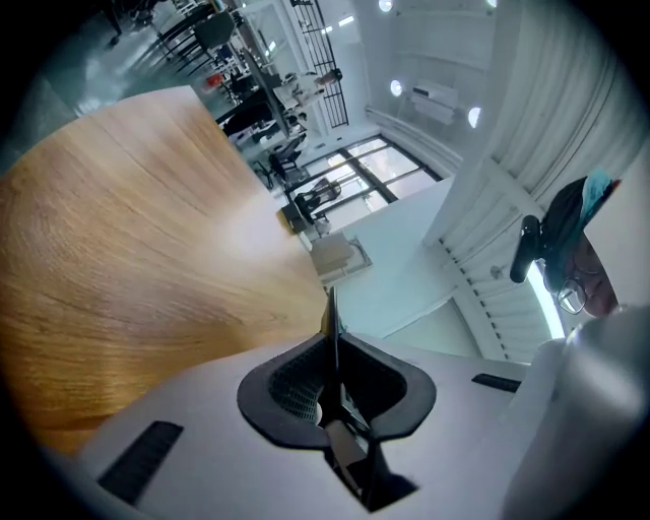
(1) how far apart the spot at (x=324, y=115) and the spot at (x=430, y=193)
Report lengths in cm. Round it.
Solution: 430 centimeters.
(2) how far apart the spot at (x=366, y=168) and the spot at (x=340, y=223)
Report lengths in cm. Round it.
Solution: 202 centimeters.
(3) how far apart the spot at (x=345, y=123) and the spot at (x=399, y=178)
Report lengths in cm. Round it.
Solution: 323 centimeters.
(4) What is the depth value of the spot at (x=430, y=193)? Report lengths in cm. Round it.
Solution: 307 centimeters.
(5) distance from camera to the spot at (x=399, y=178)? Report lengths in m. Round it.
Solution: 3.78 meters.
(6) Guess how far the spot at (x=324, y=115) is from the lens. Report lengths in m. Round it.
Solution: 4.10 meters.
